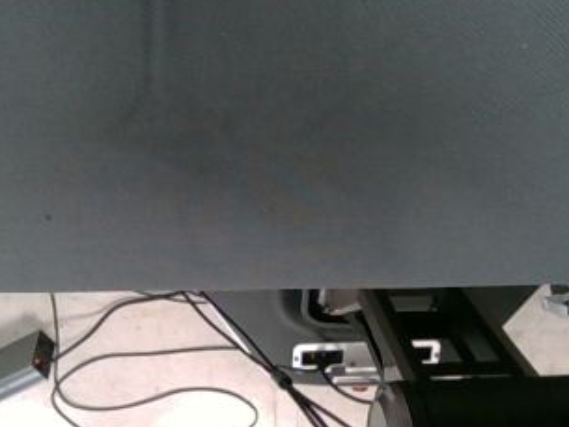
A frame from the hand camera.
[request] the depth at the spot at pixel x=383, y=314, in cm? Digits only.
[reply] 75.3
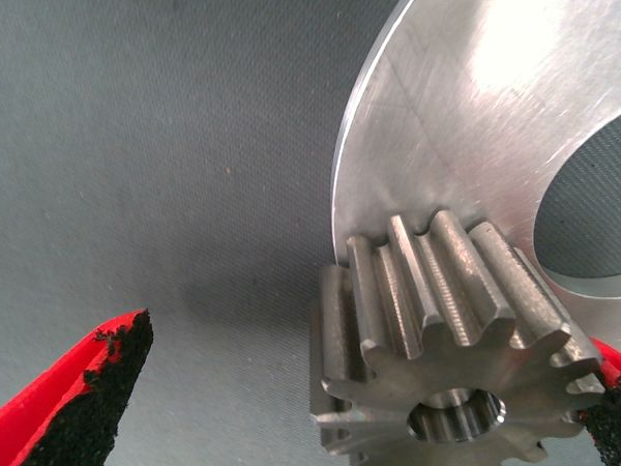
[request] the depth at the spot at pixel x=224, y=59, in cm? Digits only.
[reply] 7.6
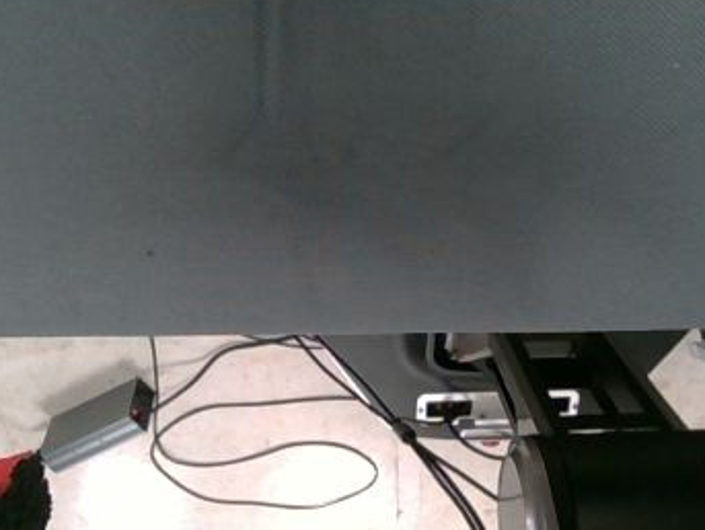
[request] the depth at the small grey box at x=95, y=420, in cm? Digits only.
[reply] 145.0
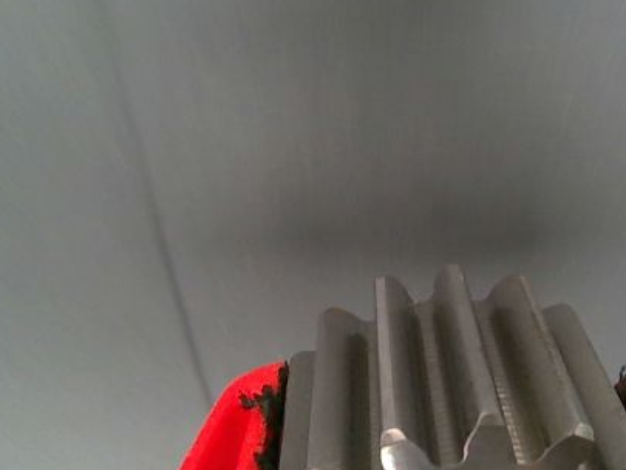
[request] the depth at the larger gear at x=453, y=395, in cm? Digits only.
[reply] 7.1
